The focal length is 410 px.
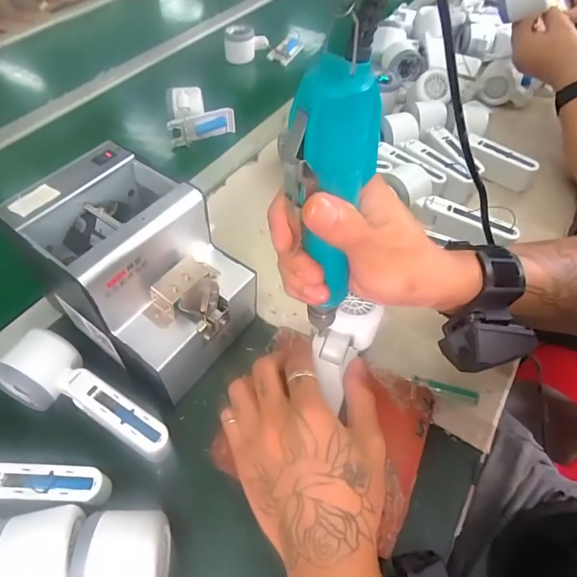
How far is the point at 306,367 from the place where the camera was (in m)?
0.302

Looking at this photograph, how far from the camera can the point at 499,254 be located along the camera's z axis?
29.5 cm

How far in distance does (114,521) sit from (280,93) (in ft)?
2.584

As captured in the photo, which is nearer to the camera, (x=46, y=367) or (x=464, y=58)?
(x=46, y=367)

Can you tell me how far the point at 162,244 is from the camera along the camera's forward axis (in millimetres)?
353

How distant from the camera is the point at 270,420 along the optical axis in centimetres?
27.8

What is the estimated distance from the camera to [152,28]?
1.141m

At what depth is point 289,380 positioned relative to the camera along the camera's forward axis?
29.3cm

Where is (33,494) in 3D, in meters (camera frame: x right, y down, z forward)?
(-0.184, 0.148, 0.283)

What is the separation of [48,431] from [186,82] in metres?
0.681

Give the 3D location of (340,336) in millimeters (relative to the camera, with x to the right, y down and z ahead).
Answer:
(42, 40, 353)

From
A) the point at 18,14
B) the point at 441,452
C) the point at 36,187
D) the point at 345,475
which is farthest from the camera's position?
the point at 18,14

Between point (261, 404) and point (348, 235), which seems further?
point (261, 404)

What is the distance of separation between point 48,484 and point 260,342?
0.210m

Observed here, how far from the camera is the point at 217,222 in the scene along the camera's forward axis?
0.505 meters

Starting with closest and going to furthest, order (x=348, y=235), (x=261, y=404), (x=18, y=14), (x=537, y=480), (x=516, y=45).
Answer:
(x=348, y=235), (x=261, y=404), (x=537, y=480), (x=516, y=45), (x=18, y=14)

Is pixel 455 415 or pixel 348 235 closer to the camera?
pixel 348 235

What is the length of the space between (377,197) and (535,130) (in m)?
0.548

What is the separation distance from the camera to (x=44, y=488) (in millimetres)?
288

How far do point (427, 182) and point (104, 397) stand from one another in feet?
1.415

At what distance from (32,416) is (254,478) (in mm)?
218

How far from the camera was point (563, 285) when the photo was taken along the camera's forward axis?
0.315 metres

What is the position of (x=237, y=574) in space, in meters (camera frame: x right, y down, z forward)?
(-0.040, 0.215, 0.313)
